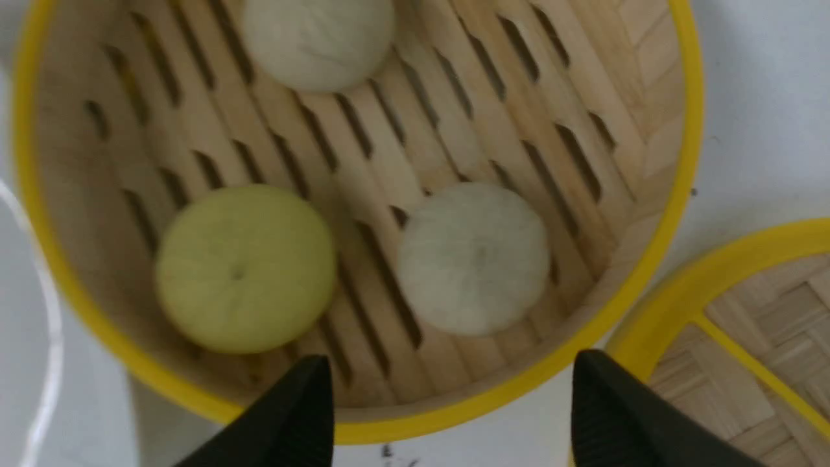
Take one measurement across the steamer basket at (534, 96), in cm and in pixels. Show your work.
Actual size ≈ 20.7 cm
Edge pixels: (34, 221), (677, 221)
Apparent size = 677 - 34 = 643 px
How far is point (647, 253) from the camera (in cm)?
19.3
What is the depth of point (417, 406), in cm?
19.9
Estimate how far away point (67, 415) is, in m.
0.228
